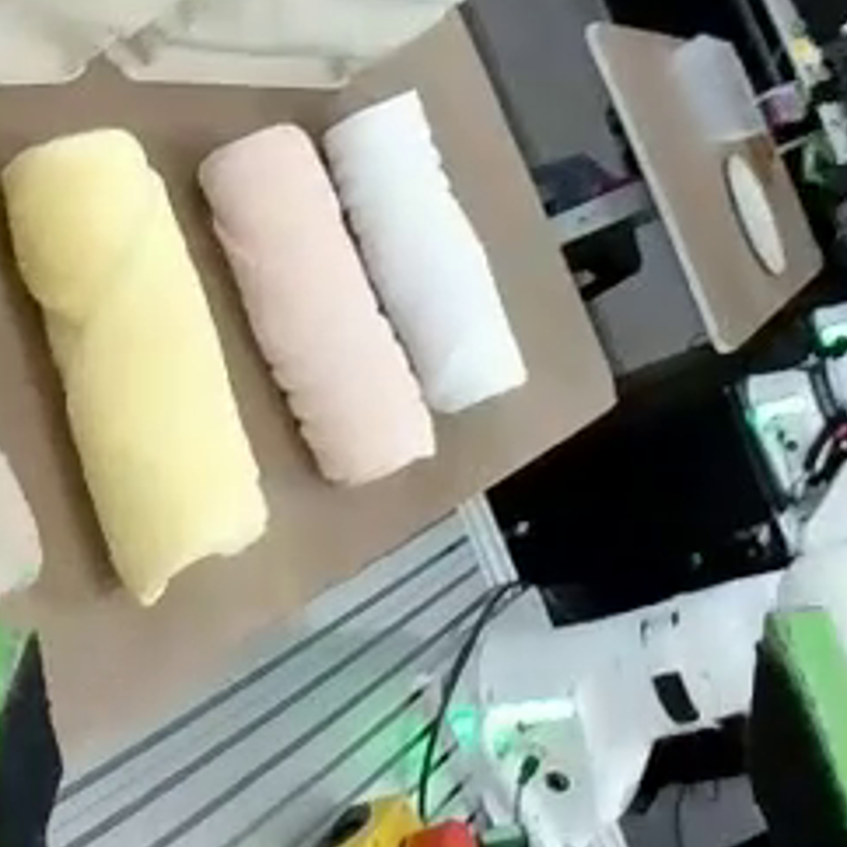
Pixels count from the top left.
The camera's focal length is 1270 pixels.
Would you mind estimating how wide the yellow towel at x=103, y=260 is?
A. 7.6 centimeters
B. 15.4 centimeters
A
